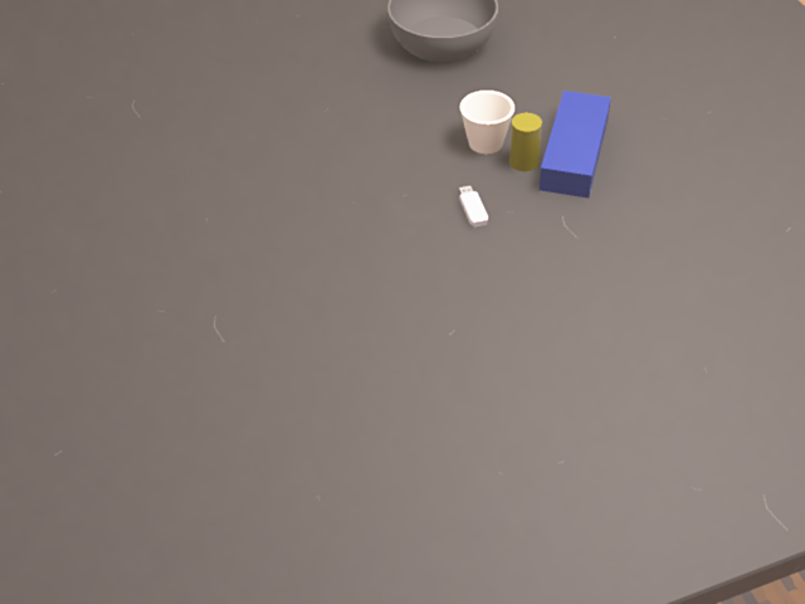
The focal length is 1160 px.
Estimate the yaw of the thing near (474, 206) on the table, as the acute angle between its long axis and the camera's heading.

Approximately 13°

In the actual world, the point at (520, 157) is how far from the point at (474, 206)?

Approximately 8.0 cm

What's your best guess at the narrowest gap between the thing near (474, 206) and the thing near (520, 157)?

Approximately 5.6 cm

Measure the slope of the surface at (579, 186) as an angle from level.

Approximately 90°

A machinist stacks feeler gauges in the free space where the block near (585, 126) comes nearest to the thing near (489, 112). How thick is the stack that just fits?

Approximately 4.3 cm

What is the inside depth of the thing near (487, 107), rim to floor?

Approximately 4.1 cm

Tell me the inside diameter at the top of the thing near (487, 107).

Approximately 5.0 cm

